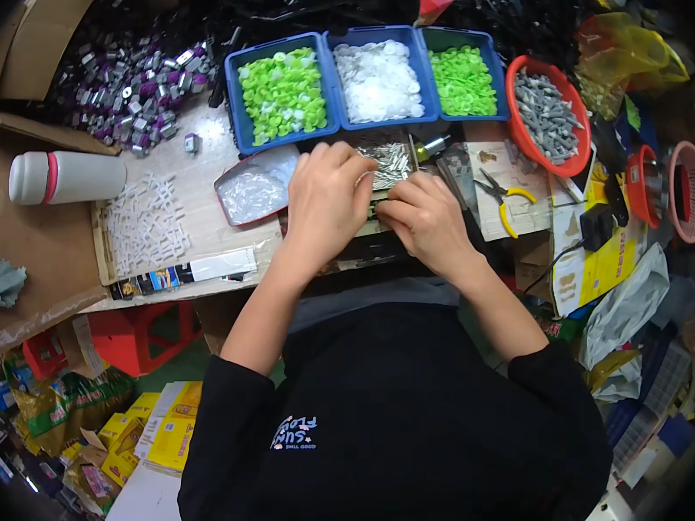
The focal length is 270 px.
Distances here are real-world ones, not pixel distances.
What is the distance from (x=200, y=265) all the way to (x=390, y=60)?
0.38 metres

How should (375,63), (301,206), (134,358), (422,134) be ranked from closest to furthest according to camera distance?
(301,206) < (375,63) < (422,134) < (134,358)

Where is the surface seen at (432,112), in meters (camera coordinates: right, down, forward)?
(0.105, -0.180, 0.279)

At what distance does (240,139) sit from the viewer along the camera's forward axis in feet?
0.90

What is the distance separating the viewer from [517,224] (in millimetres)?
366

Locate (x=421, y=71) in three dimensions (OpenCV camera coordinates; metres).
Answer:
(0.094, -0.234, 0.260)

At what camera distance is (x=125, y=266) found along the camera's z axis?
0.33 metres

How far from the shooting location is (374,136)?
309 millimetres

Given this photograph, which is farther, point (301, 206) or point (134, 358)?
point (134, 358)

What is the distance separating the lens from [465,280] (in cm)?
26.7

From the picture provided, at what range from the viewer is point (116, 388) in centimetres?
98.3

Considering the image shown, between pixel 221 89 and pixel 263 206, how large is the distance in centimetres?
17.5

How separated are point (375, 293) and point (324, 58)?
359mm

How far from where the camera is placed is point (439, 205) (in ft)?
0.81

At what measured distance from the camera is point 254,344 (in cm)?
26.3

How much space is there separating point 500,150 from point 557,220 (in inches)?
6.57

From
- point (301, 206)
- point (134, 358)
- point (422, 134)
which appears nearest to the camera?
point (301, 206)

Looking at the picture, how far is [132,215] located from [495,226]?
1.849 feet

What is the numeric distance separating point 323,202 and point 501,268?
1.12 metres

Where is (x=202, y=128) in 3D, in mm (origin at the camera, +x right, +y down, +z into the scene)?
(-205, -187, 302)

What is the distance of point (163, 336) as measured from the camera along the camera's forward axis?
73.0cm

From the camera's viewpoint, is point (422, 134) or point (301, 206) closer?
point (301, 206)
